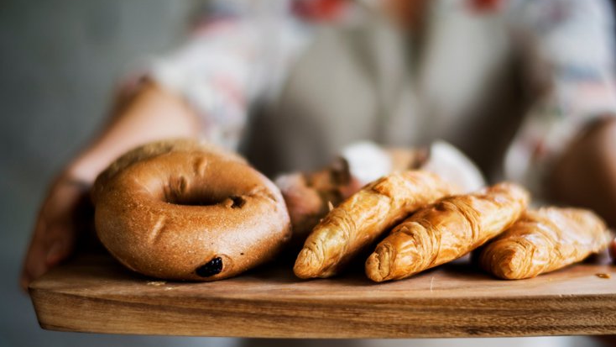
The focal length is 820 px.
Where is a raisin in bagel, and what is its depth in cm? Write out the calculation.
Pixel: (189, 212)
Edge pixels: (91, 197), (289, 225)
Span in the image = √((289 - 91)² + (225 - 197)²) = 200 px
Real span ≈ 10.7 cm
Distance = focal length · real span / span in the image = 820 · 10.7 / 200 = 43.9 cm
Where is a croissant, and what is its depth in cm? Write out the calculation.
Pixel: (366, 219)
Edge pixels: (294, 270), (433, 174)
Span in the image = √((433 - 294)² + (270 - 174)²) = 169 px
Real span ≈ 9.1 cm
Distance = focal length · real span / span in the image = 820 · 9.1 / 169 = 44.2 cm
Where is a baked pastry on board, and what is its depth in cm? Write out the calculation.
Pixel: (446, 230)
Edge pixels: (367, 270), (526, 191)
Span in the image = √((526 - 367)² + (270 - 191)²) = 178 px
Real span ≈ 9.5 cm
Distance = focal length · real span / span in the image = 820 · 9.5 / 178 = 43.8 cm
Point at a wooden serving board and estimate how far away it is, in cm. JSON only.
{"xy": [357, 301], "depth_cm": 41.2}
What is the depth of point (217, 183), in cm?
46.4
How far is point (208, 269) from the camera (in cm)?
43.0
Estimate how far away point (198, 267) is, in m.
0.43
